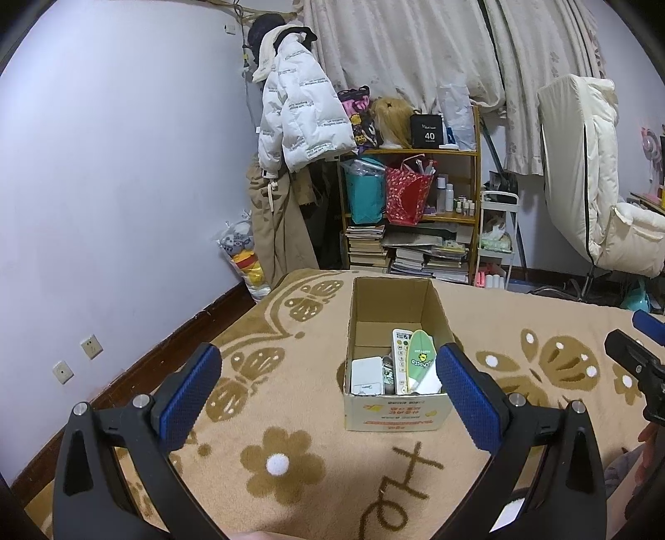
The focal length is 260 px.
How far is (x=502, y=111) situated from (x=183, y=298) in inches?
74.47

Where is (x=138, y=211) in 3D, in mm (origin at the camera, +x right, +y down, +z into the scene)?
(-840, -267, 882)

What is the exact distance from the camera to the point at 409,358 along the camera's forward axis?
350 millimetres

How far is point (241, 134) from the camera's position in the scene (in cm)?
130.8

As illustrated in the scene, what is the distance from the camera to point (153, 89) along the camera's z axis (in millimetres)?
761

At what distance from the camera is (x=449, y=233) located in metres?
1.199

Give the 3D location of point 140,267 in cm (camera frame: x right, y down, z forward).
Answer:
(-84.5, -1.8, 92.4)

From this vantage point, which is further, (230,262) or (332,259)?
(332,259)

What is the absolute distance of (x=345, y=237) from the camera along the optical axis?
1.333 metres

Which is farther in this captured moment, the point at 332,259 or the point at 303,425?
the point at 332,259

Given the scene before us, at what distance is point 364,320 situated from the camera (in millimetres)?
508

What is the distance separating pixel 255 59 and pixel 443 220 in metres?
1.435

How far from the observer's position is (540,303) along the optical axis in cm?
48.7

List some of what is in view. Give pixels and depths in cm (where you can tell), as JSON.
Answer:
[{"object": "white remote", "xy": [400, 357], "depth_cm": 35.5}, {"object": "cream chair", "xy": [599, 187]}, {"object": "beige patterned blanket", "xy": [290, 415], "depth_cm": 34.2}, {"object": "white jacket", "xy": [299, 111], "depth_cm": 82.8}, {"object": "wooden shelf", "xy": [449, 217], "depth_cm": 111.4}, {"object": "open cardboard box", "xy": [396, 408], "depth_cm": 26.9}]

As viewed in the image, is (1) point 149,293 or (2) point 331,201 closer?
(1) point 149,293

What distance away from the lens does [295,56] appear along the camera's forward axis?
2.695ft

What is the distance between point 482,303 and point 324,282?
1.393 ft

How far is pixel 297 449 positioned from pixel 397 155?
46.37 inches
